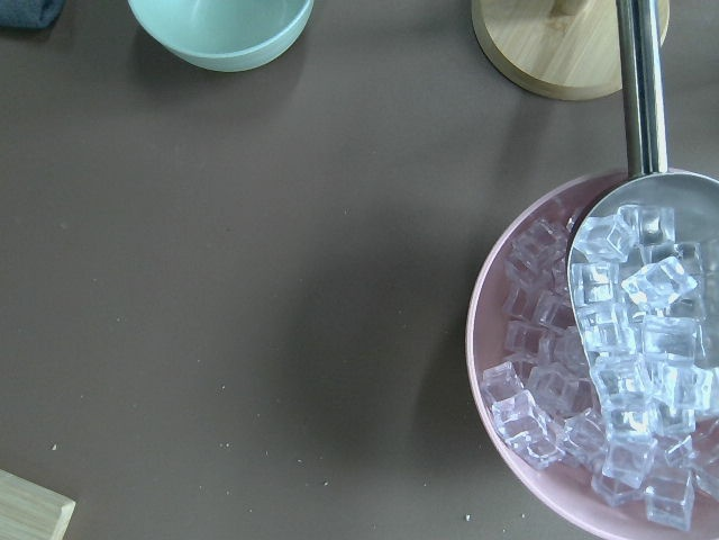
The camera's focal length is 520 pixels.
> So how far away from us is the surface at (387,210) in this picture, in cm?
About 38.4 centimetres from the camera.
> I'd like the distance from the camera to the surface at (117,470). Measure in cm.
Depth: 35.9 centimetres.
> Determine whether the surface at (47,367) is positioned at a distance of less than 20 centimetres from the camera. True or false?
False.
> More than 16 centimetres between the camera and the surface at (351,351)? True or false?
True.
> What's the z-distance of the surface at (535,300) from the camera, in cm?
Estimated at 33.7 centimetres.
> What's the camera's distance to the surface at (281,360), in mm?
Somewhere near 369 millimetres.
